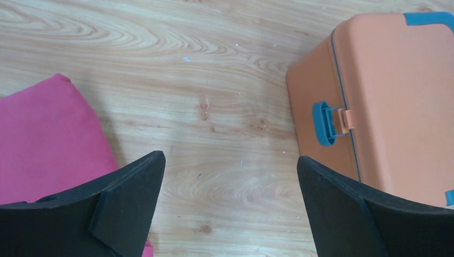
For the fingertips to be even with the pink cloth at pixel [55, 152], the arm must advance 0.054 metres.
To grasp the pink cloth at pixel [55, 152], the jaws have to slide left.
